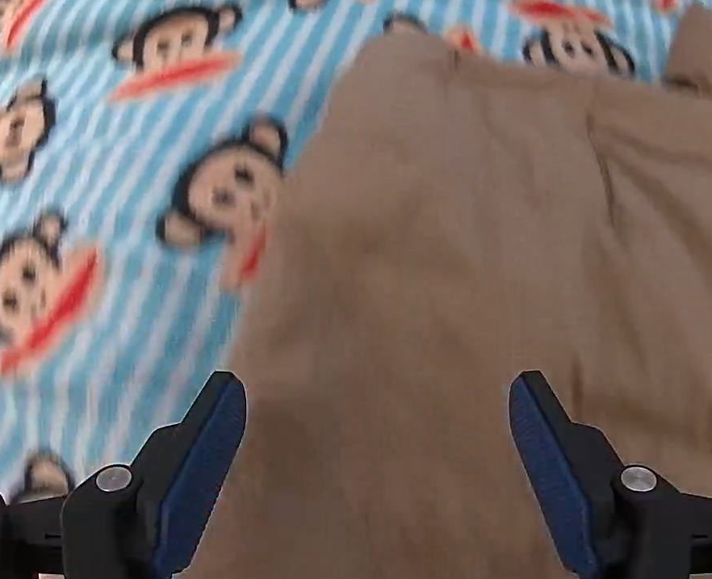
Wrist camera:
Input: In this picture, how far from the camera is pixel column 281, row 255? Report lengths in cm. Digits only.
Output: 15.3
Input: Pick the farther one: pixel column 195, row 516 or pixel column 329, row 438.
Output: pixel column 329, row 438
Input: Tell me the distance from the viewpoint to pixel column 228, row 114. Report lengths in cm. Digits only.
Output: 23.2
